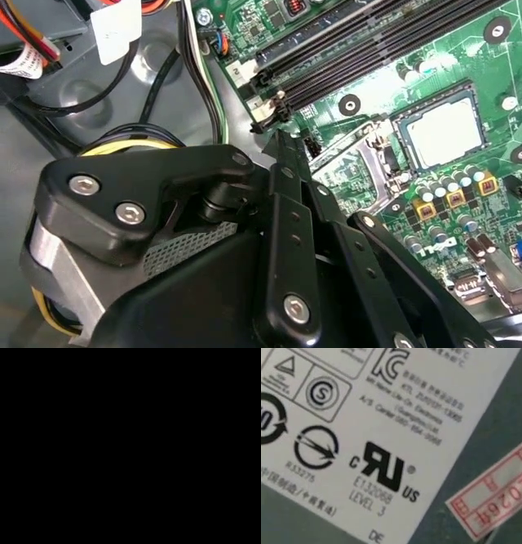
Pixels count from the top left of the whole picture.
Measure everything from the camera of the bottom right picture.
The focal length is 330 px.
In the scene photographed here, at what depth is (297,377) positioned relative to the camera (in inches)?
1.65

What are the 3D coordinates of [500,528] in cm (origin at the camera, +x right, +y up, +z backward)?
(1.5, -1.1, -4.5)

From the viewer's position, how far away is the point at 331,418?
0.043 m

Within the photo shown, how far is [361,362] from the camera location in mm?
42

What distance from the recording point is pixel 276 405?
1.66 inches

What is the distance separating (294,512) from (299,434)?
0.010 meters

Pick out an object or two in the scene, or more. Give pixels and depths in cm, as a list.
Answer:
- power supply label (337,363): 4.2 cm

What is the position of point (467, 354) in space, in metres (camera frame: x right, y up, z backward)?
(0.010, 0.012, -0.043)

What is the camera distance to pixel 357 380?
0.042 meters

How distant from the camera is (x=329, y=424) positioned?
0.043 metres

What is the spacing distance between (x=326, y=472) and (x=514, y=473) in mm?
25

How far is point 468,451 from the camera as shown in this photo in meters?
0.044

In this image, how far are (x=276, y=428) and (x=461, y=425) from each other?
0.081 feet

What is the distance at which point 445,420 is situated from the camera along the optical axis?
4.3cm
